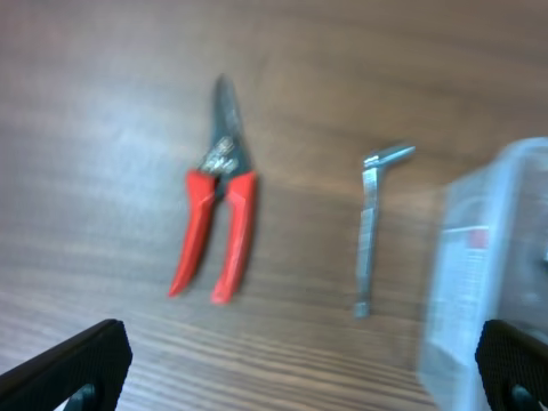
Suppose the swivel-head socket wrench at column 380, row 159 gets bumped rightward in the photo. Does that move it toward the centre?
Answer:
no
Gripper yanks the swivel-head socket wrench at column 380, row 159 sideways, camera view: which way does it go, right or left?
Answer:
left
